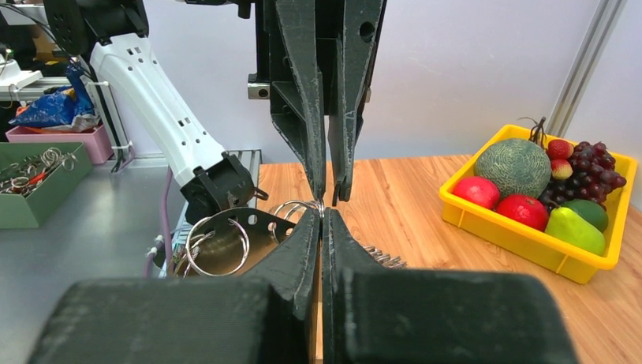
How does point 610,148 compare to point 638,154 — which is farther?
point 610,148

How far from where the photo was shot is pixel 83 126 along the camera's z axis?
72.1 centimetres

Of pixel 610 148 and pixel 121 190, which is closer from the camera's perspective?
pixel 121 190

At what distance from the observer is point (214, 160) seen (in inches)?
17.50

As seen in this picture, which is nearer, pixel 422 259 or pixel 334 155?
pixel 334 155

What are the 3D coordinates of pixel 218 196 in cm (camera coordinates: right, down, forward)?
(-12.9, 1.8, 42.6)

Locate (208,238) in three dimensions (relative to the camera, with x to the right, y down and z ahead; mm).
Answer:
(-147, 74, 444)

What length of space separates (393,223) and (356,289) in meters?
0.571

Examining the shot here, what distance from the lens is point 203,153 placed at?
44.0 centimetres

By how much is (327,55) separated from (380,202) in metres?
0.477

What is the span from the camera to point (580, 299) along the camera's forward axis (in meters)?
0.460

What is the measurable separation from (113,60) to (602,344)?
68.2cm

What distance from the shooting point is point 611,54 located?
0.693 meters

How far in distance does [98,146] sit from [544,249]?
83.6cm

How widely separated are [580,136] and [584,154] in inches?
9.11

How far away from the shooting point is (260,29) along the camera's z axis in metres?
0.195

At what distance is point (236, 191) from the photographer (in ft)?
1.470

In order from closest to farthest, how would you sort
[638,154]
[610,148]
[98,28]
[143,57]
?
[98,28] → [143,57] → [638,154] → [610,148]

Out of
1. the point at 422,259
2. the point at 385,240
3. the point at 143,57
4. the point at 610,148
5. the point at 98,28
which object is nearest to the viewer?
the point at 98,28

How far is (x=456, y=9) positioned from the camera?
660 mm

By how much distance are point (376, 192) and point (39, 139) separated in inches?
27.11

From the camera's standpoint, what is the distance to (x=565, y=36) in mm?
714

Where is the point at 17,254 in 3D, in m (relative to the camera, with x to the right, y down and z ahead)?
(-0.462, 0.111, 0.512)
